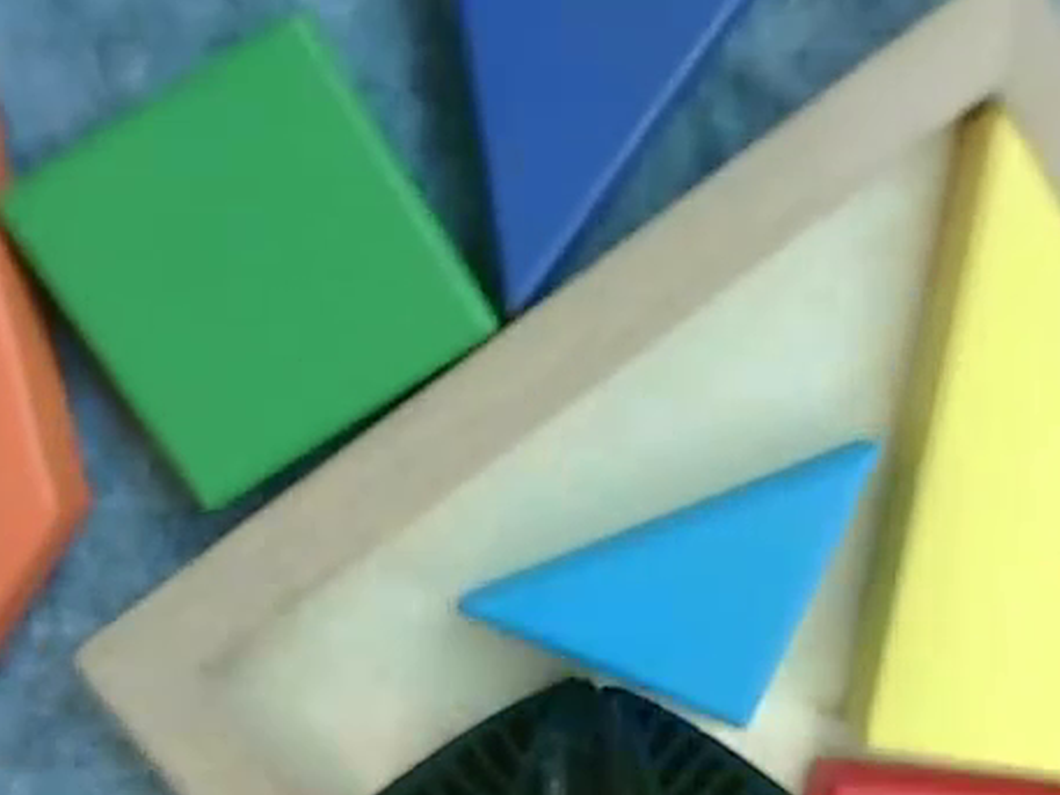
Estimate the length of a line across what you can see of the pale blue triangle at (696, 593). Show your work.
Physical size: about 2.4 cm
Endpoints: (666, 515), (746, 721)
Size in pixels = sqrt((746 - 666)^2 + (721 - 515)^2) = 221 px
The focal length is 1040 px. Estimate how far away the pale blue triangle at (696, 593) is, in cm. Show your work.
Depth = focal length * physical size / size in pixels = 1040 * 2.4 / 221 = 11.3 cm
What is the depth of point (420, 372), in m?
0.102
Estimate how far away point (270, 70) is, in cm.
9.5
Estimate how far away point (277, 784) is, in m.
0.110
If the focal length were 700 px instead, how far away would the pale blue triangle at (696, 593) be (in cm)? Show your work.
Depth = focal length * physical size / size in pixels = 700 * 2.4 / 221 = 7.6 cm
